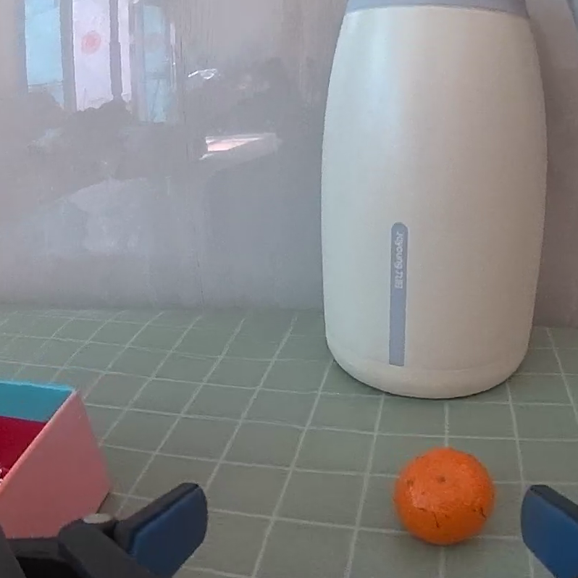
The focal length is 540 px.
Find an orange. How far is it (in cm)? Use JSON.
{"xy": [445, 493], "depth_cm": 19.9}
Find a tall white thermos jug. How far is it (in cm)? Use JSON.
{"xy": [434, 130], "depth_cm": 23.9}
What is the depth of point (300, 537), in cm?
22.0
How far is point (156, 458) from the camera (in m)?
0.26
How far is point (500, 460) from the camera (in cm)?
26.0
